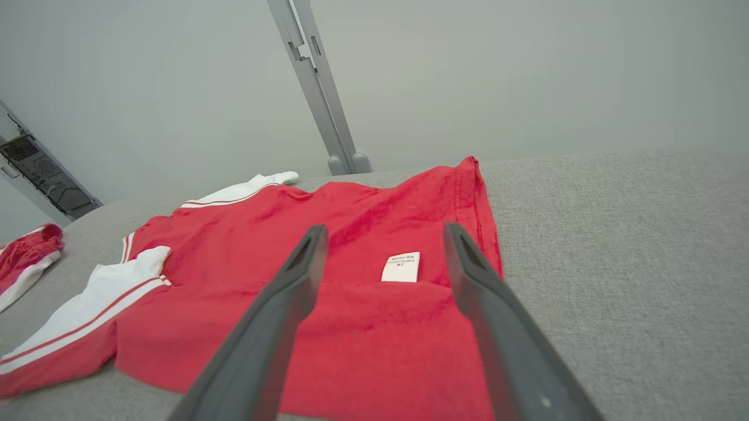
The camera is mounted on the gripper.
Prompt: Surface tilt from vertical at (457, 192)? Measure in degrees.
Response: 45°

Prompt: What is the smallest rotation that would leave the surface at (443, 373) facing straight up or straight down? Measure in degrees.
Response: 3°

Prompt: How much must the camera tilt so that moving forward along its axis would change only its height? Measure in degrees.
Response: 54°

